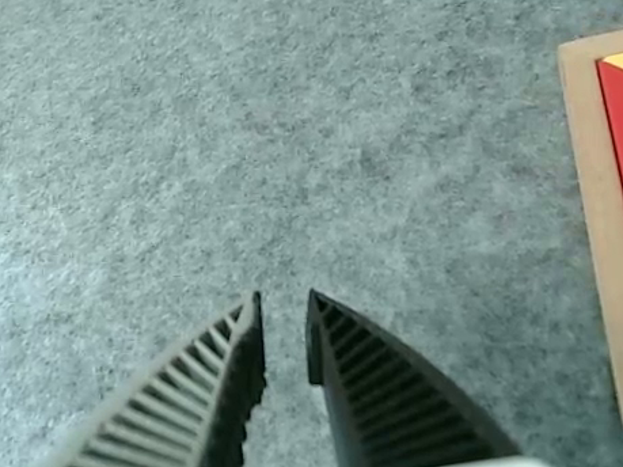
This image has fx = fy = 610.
If you measured from the camera, would pixel (574,365) or pixel (175,50) be closer?

pixel (574,365)

Nearer to camera: pixel (86,249), or pixel (525,406)?

pixel (525,406)

Depth estimate for pixel (559,365), please. Give it in centimeters. Round it.

17 centimeters

what depth is pixel (44,109) at
Give it in centimeters. Round it.

33 centimeters

What's the depth to pixel (301,6)? Give it in centimeters. Round it.

28 centimeters

What's the 3D distance pixel (525,406) to pixel (175,50)? Give it in centimeters. Round it.

23 centimeters

Could you tell me how far apart pixel (301,6) and pixel (86,249) really are? Give it in centimeters. Round it.

15 centimeters

Work out how far pixel (574,365) is from pixel (44,109). Give it in centimeters. Round it.

29 centimeters

